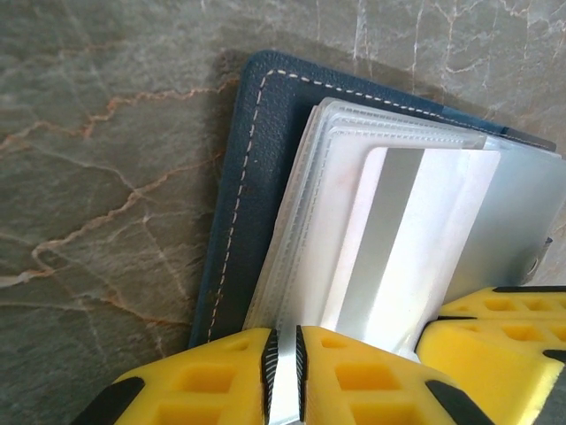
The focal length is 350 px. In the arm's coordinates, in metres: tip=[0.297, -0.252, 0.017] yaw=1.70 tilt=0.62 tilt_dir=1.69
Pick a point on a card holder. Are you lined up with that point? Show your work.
Card holder: at (237, 176)
Where the gripper would land, going straight down: (283, 342)
Error right in the picture ≈ -0.007 m
Error up in the picture ≈ 0.047 m
Picture right, in the arm's axes = (cos(yaw), sin(yaw)) = (cos(1.70), sin(1.70)) = (-0.129, 0.992)
Picture up, in the arm's axes = (-sin(yaw), cos(yaw)) = (-0.992, -0.129)
Move = error right * picture right + error up * picture up = -0.007 * (-0.129, 0.992) + 0.047 * (-0.992, -0.129) = (-0.046, -0.013) m
Goal = tip + move = (0.297, -0.252) + (-0.046, -0.013) = (0.251, -0.265) m
Length of the move = sqrt((-0.046)^2 + (-0.013)^2) = 0.048 m
Lined up (within 0.02 m)? 0.048 >= 0.02, so no
